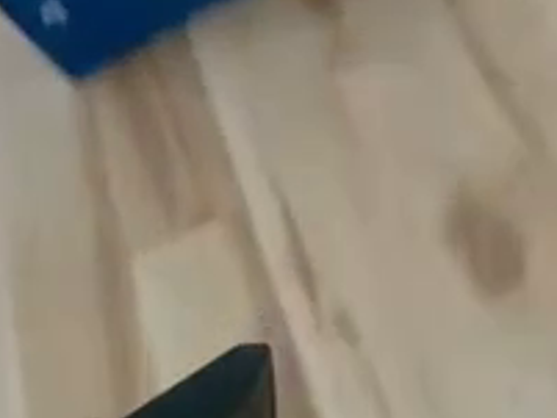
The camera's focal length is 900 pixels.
Query: Please tell me whether the surface at (x=284, y=167) or the surface at (x=18, y=92) is farther from the camera.
Result: My answer is the surface at (x=18, y=92).
Query: How far is the surface at (x=541, y=372) from where the picture was taken?
Result: Somewhere near 22.4 cm.
Query: How much farther from the camera is the surface at (x=414, y=4) than the surface at (x=414, y=408)?
Result: Roughly 7.2 cm farther from the camera.
Query: How far would I have to move to get from the surface at (x=414, y=4) to the surface at (x=18, y=92) in a straight line?
Result: The distance is about 15.9 cm.
Query: Given the surface at (x=20, y=139) and the surface at (x=489, y=9), return the one closer to the camera.
Result: The surface at (x=489, y=9) is nearer the lens.
Query: Next, the distance between the surface at (x=414, y=408) and the surface at (x=489, y=9).
Result: Around 13.6 cm.
Query: What is the true 3D distance from the surface at (x=284, y=167) to the surface at (x=541, y=372)?
Result: Around 11.0 cm, point to point.
